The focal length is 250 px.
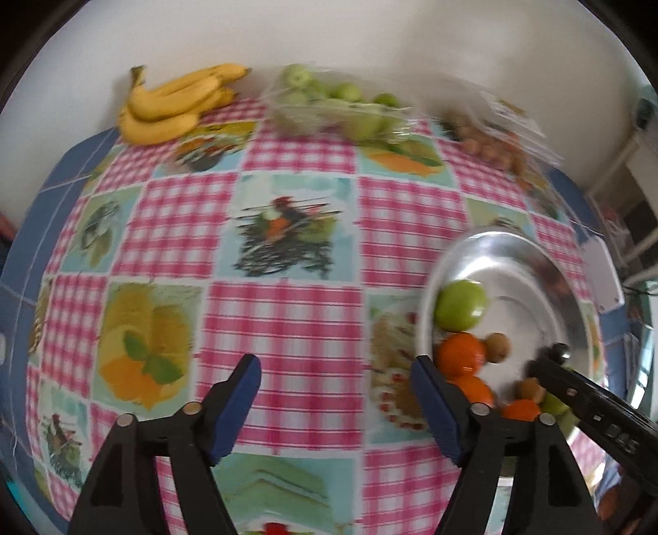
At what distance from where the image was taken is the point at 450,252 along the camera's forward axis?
0.185 m

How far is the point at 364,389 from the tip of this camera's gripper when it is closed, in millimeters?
63

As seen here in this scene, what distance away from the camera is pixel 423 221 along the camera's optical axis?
0.236m

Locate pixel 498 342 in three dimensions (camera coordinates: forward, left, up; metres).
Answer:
(0.172, -0.135, -0.043)

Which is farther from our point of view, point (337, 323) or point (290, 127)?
point (290, 127)

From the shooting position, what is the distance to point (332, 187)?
24.0 cm

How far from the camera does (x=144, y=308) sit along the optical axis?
0.585ft

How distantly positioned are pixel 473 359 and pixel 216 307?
20.0 cm

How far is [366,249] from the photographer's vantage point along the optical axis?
218 mm

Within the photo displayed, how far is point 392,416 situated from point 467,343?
0.253ft

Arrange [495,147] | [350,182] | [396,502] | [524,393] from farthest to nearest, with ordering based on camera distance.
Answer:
1. [495,147]
2. [350,182]
3. [524,393]
4. [396,502]

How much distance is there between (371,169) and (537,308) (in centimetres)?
24.3

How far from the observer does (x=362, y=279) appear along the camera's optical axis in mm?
207

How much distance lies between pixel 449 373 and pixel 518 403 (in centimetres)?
7.7

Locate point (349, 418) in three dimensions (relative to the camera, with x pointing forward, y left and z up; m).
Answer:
(0.165, -0.011, -0.093)

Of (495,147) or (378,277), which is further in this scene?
(495,147)

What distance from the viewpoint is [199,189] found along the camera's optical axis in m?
0.228

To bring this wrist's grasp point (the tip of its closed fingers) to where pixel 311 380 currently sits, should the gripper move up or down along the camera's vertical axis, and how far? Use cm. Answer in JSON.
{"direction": "down", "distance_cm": 3.0}

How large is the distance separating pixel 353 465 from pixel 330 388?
0.062 m

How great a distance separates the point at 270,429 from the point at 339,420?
50 millimetres

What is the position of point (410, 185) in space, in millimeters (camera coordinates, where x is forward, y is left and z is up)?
(253, -85, 114)

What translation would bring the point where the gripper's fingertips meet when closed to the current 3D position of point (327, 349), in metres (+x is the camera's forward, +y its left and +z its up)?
(0.053, 0.004, -0.009)

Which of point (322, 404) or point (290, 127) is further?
point (290, 127)

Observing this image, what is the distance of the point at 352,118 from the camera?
0.231 m

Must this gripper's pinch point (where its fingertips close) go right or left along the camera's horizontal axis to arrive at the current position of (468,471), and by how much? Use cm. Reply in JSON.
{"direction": "right", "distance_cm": 3.6}

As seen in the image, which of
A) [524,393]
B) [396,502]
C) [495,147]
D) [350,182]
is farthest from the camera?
[495,147]

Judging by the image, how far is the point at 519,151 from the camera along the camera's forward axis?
28.8 cm
